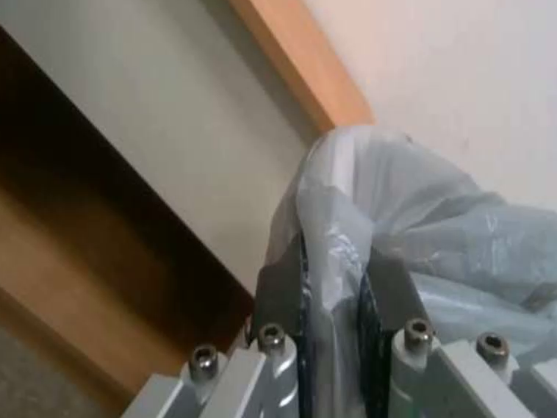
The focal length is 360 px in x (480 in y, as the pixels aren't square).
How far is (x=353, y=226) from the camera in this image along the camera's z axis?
13.0cm

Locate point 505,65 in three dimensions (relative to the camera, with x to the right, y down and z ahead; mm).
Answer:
(321, -153, 491)

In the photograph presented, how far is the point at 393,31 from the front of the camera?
51.5cm

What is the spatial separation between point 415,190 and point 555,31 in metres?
0.443

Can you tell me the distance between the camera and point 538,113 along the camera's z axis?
49.7 centimetres

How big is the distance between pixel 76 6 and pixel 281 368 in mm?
300

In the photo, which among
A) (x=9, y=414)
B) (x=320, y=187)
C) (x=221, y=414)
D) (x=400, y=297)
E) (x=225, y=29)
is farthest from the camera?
(x=9, y=414)

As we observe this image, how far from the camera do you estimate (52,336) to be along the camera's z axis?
1.483 ft

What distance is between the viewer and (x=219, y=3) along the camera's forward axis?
0.944 ft

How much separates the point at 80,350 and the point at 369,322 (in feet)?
1.511

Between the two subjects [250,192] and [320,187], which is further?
[250,192]

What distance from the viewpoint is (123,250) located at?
580 mm

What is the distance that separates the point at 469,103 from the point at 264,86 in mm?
381

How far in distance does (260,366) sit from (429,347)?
1.75 inches

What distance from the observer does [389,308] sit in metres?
0.104

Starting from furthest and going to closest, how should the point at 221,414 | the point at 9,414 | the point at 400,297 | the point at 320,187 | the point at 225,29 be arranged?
1. the point at 9,414
2. the point at 225,29
3. the point at 320,187
4. the point at 400,297
5. the point at 221,414

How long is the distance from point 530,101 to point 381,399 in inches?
21.19

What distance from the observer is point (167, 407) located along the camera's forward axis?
0.266ft

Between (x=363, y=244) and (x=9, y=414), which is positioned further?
(x=9, y=414)

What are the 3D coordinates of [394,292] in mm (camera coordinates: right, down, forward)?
(36, 20, 108)

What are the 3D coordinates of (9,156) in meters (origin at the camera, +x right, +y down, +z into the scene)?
(-0.367, -0.053, 0.512)

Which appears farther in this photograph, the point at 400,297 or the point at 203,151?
the point at 203,151

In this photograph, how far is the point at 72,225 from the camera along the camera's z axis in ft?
1.755
